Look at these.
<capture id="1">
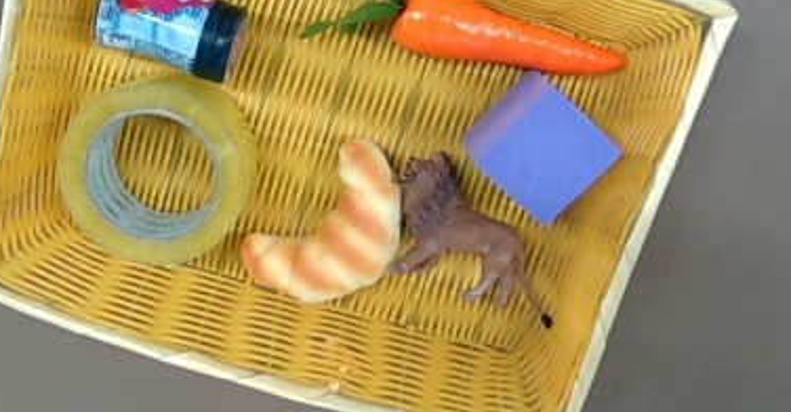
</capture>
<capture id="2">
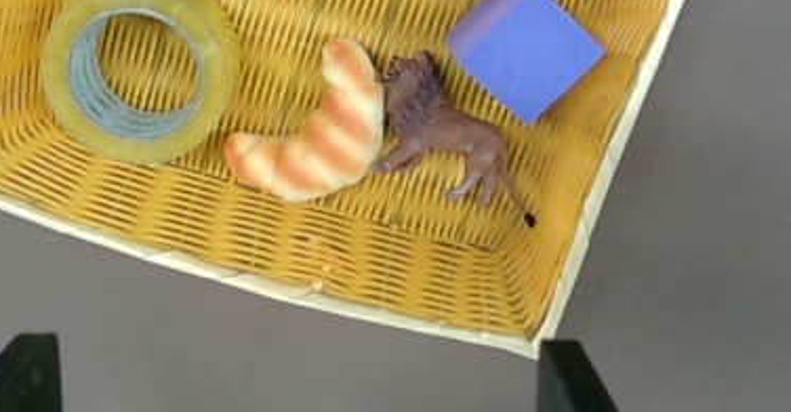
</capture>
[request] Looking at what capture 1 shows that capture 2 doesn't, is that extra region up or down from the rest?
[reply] up
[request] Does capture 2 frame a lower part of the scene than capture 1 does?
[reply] yes
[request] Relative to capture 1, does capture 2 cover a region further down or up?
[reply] down
